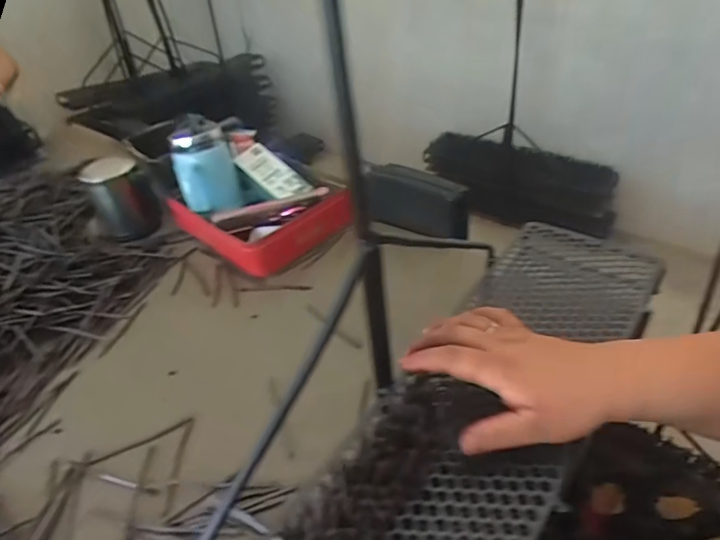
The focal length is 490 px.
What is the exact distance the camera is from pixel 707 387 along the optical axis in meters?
0.329

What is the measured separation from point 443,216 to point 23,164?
0.807m

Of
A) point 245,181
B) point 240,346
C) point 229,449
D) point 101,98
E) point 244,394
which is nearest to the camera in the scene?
point 229,449

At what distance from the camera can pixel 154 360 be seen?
0.547 m

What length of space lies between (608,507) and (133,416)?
47.0 centimetres

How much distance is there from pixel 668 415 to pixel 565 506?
96 mm

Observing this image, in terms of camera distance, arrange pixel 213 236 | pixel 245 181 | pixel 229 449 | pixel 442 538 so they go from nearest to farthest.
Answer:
1. pixel 442 538
2. pixel 229 449
3. pixel 213 236
4. pixel 245 181

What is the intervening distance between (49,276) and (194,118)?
0.351 meters

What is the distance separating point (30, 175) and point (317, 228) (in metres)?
0.635

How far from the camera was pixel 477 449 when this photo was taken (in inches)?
13.34

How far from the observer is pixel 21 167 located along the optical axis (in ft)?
3.068

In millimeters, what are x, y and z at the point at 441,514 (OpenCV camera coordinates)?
(54, 162, 323)

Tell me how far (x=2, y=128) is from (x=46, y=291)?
49.5 centimetres

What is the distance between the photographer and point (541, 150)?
1616 millimetres

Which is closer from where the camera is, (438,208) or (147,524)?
(147,524)

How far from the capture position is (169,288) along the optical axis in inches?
25.28

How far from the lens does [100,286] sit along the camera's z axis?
2.129 ft

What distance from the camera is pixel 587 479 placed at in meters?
0.487

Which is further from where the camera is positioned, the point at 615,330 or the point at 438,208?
the point at 438,208

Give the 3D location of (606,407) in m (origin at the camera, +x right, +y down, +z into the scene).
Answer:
(0.170, 0.095, 0.337)

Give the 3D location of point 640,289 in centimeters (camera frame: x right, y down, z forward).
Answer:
(29.8, 2.1, 51.9)

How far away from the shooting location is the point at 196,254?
0.720m

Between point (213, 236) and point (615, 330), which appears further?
point (213, 236)
